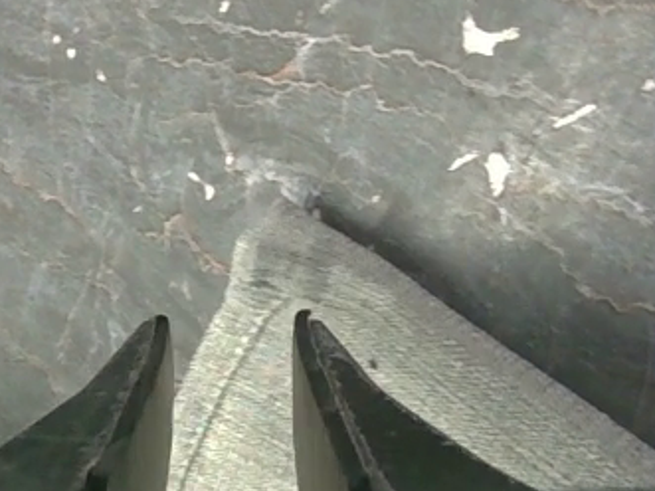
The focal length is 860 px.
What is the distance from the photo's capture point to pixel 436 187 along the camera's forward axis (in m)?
0.171

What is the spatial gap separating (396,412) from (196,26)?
12.8cm

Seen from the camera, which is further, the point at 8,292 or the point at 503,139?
the point at 8,292

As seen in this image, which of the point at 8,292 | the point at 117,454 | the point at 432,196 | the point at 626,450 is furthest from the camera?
the point at 8,292

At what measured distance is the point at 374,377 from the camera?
16.5 cm

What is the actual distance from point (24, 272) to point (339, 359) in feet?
0.522

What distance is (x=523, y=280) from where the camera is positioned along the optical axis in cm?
16.4

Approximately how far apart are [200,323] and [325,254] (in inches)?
2.17

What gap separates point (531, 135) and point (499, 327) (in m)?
0.037

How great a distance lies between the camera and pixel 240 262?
0.606ft

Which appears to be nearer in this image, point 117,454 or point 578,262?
point 117,454

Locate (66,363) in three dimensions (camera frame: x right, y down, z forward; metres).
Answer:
(-0.077, 0.034, 0.244)

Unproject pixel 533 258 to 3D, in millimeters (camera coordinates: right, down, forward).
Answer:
(37, 2, 162)

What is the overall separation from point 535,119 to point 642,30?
0.89 inches

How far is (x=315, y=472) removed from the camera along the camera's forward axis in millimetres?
107

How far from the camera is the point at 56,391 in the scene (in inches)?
9.76

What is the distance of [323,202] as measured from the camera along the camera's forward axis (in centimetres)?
18.7

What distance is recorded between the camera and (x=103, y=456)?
85mm

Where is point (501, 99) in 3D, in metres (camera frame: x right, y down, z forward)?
(0.032, -0.027, 0.162)

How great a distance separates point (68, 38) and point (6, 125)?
38mm

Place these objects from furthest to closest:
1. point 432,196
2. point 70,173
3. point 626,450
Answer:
1. point 70,173
2. point 432,196
3. point 626,450

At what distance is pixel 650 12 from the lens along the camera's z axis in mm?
146
